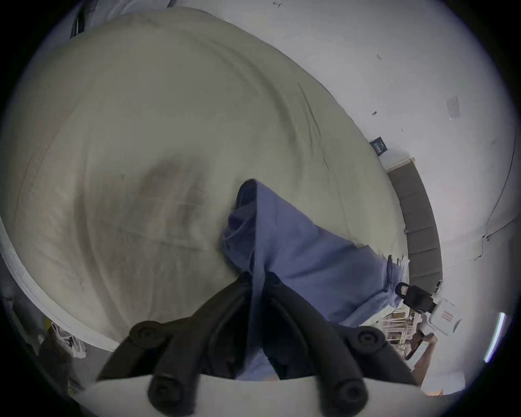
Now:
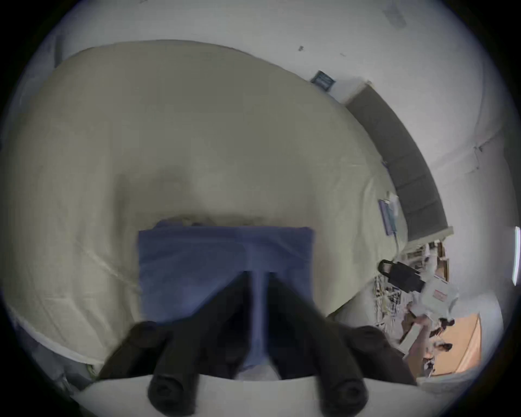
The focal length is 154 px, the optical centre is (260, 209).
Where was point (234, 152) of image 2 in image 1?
[350, 182]
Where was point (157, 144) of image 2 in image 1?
[319, 149]
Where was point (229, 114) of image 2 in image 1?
[344, 152]
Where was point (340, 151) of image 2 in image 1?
[385, 209]
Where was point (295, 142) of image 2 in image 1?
[369, 191]
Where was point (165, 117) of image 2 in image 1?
[317, 131]
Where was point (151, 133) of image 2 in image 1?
[313, 136]
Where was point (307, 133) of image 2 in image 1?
[372, 188]
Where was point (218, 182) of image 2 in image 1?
[348, 197]
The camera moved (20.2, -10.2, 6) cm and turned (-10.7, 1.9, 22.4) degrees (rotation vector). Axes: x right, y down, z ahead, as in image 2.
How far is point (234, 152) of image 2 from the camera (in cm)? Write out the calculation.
Match in image 1: (350, 182)
Lens distortion: too large to triangulate
Depth by eye ≈ 25.3 cm
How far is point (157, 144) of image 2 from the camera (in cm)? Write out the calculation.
Match in image 1: (319, 149)
Lens distortion: too large to triangulate
Depth by eye ≈ 18.8 cm
